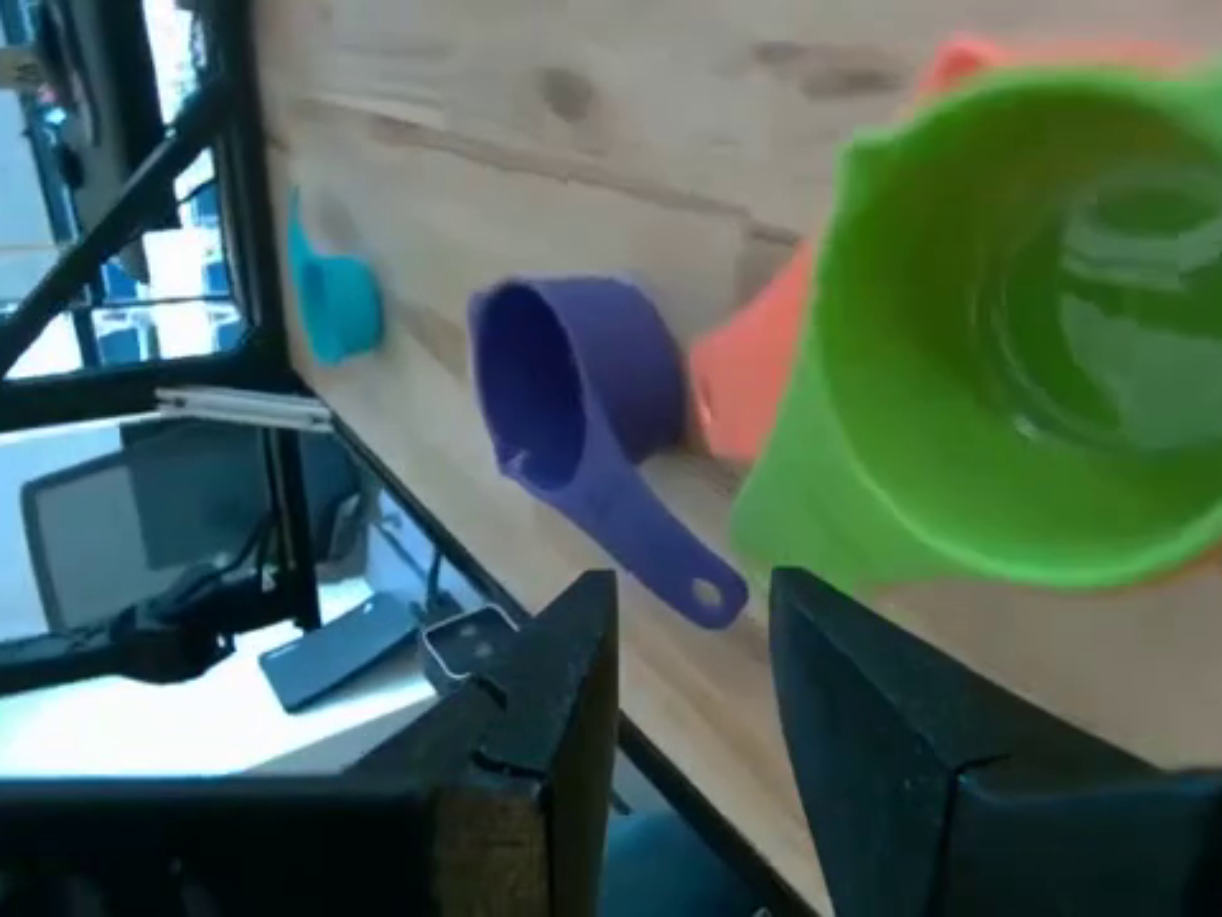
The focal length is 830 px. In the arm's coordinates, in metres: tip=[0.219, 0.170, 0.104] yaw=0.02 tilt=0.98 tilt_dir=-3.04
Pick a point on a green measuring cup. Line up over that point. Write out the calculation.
Green measuring cup: at (1047, 411)
Spot straight below the gripper: (1120, 430)
Error right in the picture ~ -0.013 m
Error up in the picture ~ -0.001 m
Picture right, in the arm's axes = (cos(yaw), sin(yaw)) = (cos(0.02), sin(0.02)) = (1.000, 0.020)
Picture up, in the arm's axes = (-sin(yaw), cos(yaw)) = (-0.020, 1.000)
Move = error right * picture right + error up * picture up = -0.013 * (1.000, 0.020) + (-0.001) * (-0.020, 1.000) = (-0.013, -0.001) m
New position = tip + move = (0.219, 0.170) + (-0.013, -0.001) = (0.206, 0.169) m
Length of the move = sqrt((-0.013)**2 + (-0.001)**2) = 0.013 m
Lined up before moving (within 0.02 m)? 0.013 < 0.02, so yes
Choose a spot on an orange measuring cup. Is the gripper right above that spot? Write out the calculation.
Orange measuring cup: at (742, 357)
Spot straight below the gripper: (1120, 430)
Error right in the picture ~ -0.067 m
Error up in the picture ~ 0.004 m
Picture right, in the arm's axes = (cos(yaw), sin(yaw)) = (cos(0.02), sin(0.02)) = (1.000, 0.020)
Picture up, in the arm's axes = (-sin(yaw), cos(yaw)) = (-0.020, 1.000)
Move = error right * picture right + error up * picture up = -0.067 * (1.000, 0.020) + 0.004 * (-0.020, 1.000) = (-0.067, 0.003) m
New position = tip + move = (0.219, 0.170) + (-0.067, 0.003) = (0.152, 0.173) m
Length of the move = sqrt((-0.067)**2 + 0.003**2) = 0.067 m
Lined up (within 0.02 m)? 0.067 >= 0.02, so no
